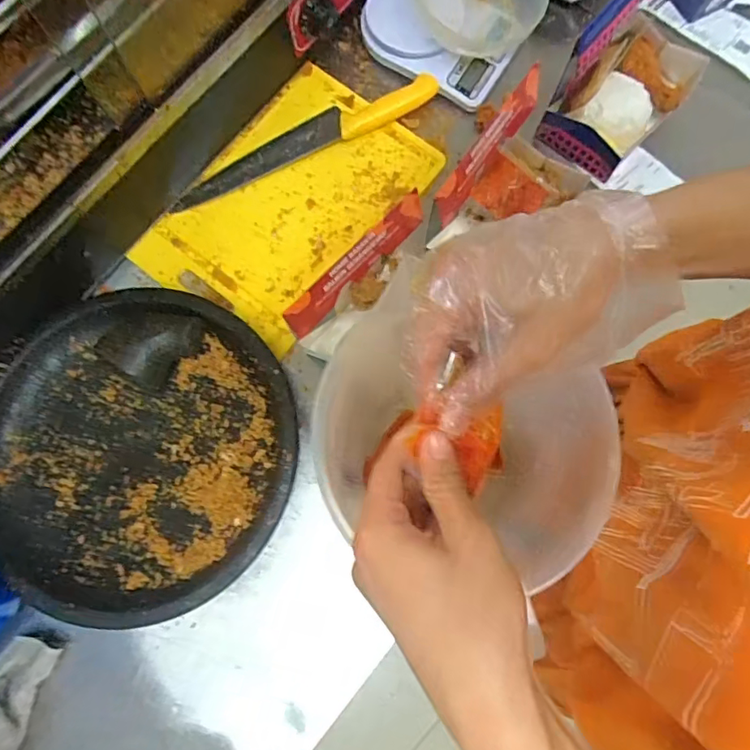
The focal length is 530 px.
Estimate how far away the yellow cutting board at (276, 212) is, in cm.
65.3
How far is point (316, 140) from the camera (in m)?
0.645
